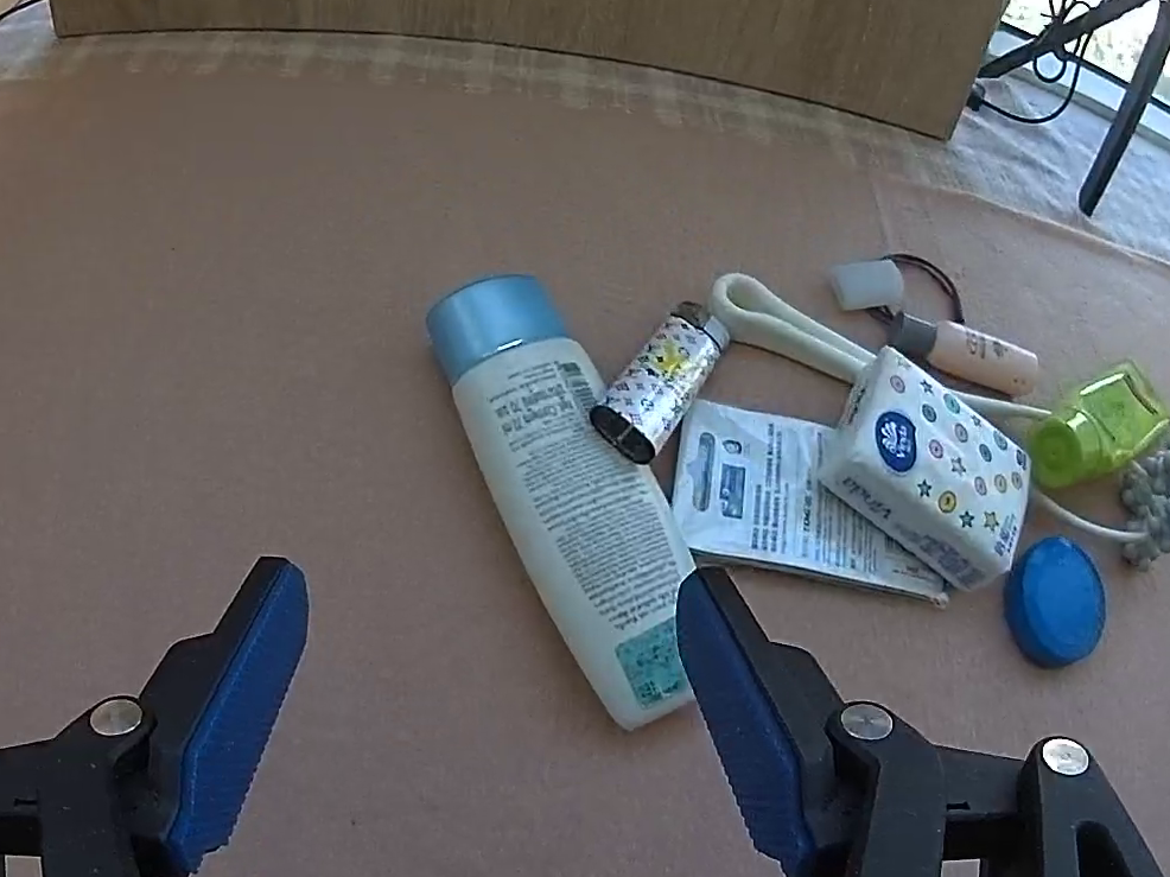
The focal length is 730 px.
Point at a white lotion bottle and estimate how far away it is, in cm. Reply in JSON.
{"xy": [603, 552], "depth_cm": 19.3}
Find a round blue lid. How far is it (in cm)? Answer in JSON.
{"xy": [1051, 595], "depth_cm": 20.0}
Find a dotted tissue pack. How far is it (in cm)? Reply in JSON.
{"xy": [919, 466], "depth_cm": 20.0}
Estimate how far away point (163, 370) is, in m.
0.243
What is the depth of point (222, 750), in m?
0.074
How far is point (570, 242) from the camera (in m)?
0.286
